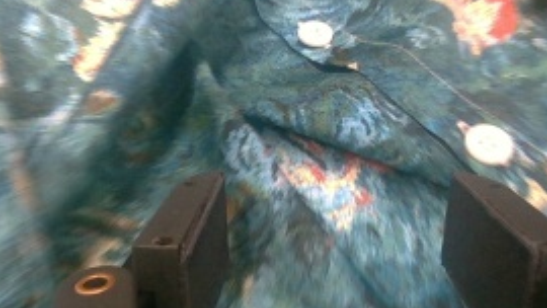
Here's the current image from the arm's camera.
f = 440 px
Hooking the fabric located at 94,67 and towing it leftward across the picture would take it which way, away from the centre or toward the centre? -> away from the centre
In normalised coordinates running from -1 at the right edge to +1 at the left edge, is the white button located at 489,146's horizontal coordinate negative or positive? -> negative
